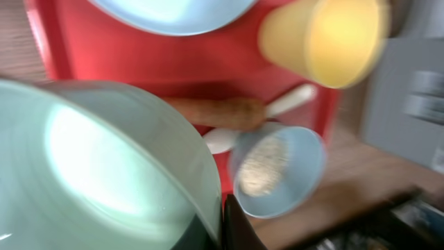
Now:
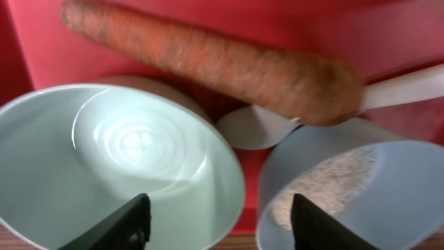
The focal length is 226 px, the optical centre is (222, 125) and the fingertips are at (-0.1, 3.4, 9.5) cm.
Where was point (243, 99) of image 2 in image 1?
[213, 126]
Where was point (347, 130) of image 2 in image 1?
[265, 130]
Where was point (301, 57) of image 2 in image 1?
[233, 103]
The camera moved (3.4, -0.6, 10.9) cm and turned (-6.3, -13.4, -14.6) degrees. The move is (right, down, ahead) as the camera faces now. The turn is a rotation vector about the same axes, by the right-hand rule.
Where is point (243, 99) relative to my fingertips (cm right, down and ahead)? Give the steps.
In image 1: (213, 126)
Lens distortion: small
Corrected for the turn = (213, 126) rotated by (6.3, 13.4, 14.6) degrees = (269, 105)
Shift in x = 269 - 243 = 26 px
Pixels from centre = 269 - 222 = 47 px
Depth = (focal length · move right - pixels from centre · move ahead) / shift = (226 · 3.4 - 47 · 10.9) / 26 = (768.4 - 512.3) / 26 = 256.1 / 26 = 9.9 cm
Right of the camera = (x - centre x) · depth / focal length = (243 - 222) · 9.9 / 226 = 0.9 cm
Down from the camera = (y - centre y) · depth / focal length = (99 - 125) · 9.9 / 226 = -1.1 cm
Offset = (right, down, depth) - fingertips = (0.9, -1.1, 9.9) - (-0.1, 3.4, 9.5) = (1.0, -4.5, 0.4) cm
Between the fingers? no
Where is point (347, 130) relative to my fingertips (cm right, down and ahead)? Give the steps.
In image 1: (265, 130)
Lens distortion: small, but the point shifts too little to triangulate reliably
Estimated depth ≈ 11.6 cm
Right of the camera = (x - centre x) · depth / focal length = (347 - 222) · 11.6 / 226 = 6.4 cm
Down from the camera = (y - centre y) · depth / focal length = (130 - 125) · 11.6 / 226 = 0.3 cm
Offset = (right, down, depth) - fingertips = (6.4, 0.3, 11.6) - (-0.1, 3.4, 9.5) = (6.5, -3.1, 2.1) cm
Between the fingers? no
